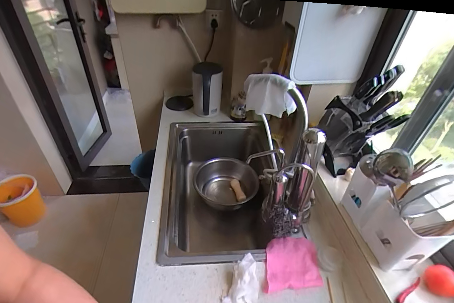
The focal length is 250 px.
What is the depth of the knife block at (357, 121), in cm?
77.9
